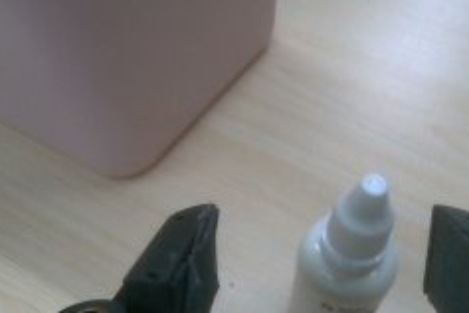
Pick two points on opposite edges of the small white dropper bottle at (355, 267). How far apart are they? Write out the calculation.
Real size ≈ 2.8 cm
Opposite edges: (308, 235), (388, 289)
Apparent size = √((388 − 308)² + (289 − 235)²) = 97 px
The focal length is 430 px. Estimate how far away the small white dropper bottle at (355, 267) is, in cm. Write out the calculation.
Distance = focal length × real size / apparent size = 430 × 2.8 / 97 = 12.4 cm
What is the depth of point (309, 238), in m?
0.130
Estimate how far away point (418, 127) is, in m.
0.234
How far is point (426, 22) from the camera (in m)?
0.289
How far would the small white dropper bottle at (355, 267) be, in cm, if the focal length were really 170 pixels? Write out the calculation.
Distance = focal length × real size / apparent size = 170 × 2.8 / 97 = 4.9 cm
